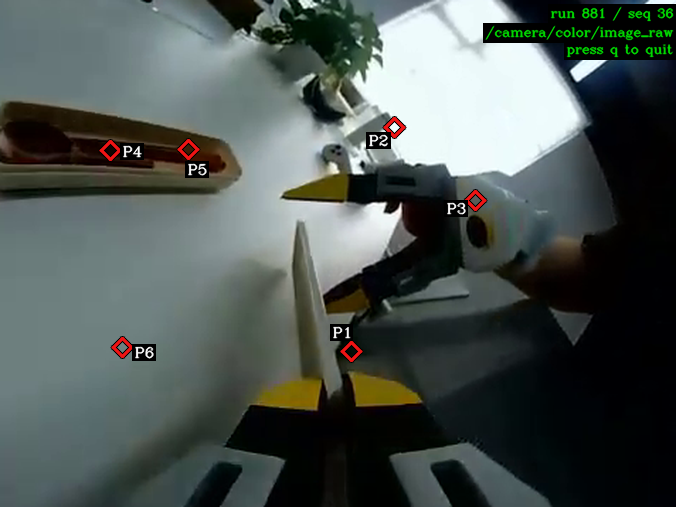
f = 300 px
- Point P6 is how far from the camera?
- 12.9 cm.
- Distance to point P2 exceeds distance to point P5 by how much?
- 224.9 cm.
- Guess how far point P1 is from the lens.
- 36.8 cm.
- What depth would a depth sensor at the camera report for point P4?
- 16.2 cm.
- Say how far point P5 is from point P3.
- 25.1 cm.
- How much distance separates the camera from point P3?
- 19.5 cm.
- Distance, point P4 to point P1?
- 33.8 cm.
